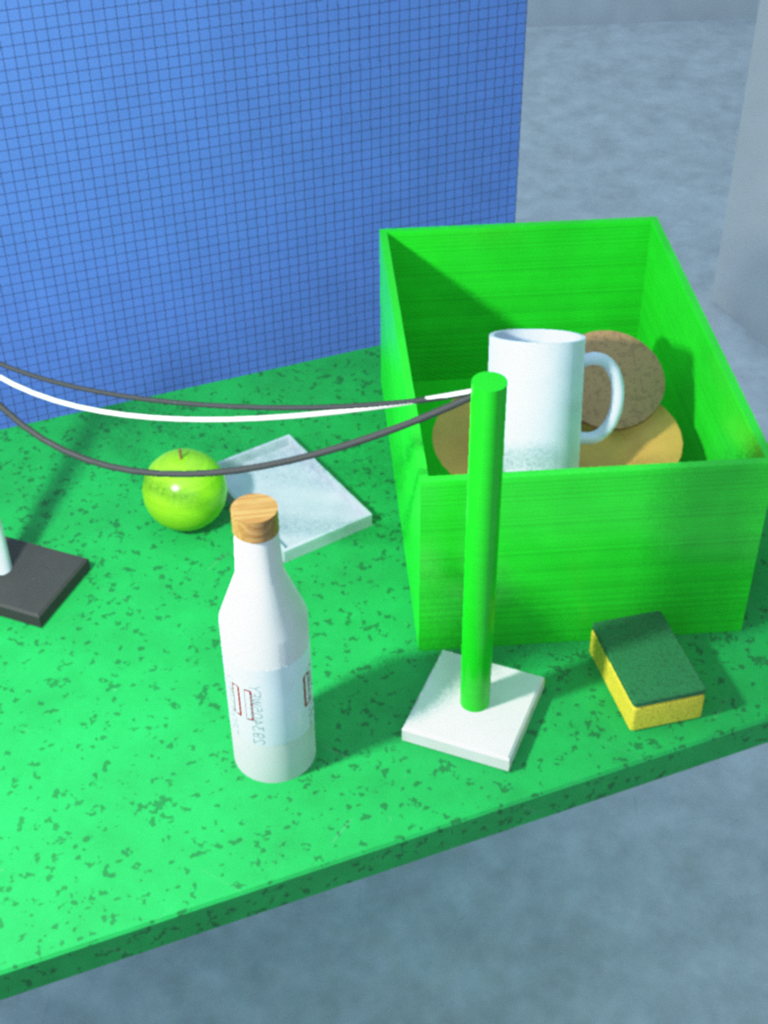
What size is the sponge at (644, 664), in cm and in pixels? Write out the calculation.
True span ≈ 9.2 cm
Edges: (621, 618), (674, 721)
Span in pixels = sqrt((674 - 621)^2 + (721 - 618)^2) = 116 px
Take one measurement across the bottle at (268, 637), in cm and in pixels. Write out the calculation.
True span ≈ 5.8 cm
Edges: (221, 641), (308, 635)
Span in pixels = sqrt((308 - 221)^2 + (641 - 635)^2) = 87 px
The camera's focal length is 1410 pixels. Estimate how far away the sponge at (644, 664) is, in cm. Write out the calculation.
Depth = focal length * true span / span in pixels = 1410 * 9.2 / 116 = 111.8 cm
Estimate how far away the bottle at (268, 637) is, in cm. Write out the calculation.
Depth = focal length * true span / span in pixels = 1410 * 5.8 / 87 = 94.0 cm
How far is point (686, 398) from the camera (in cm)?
122.9
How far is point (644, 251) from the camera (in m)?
1.33
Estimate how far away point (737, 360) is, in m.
2.53
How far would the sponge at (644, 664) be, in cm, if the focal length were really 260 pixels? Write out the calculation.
Depth = focal length * true span / span in pixels = 260 * 9.2 / 116 = 20.6 cm
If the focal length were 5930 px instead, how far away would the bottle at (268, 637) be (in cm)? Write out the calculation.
Depth = focal length * true span / span in pixels = 5930 * 5.8 / 87 = 395.3 cm
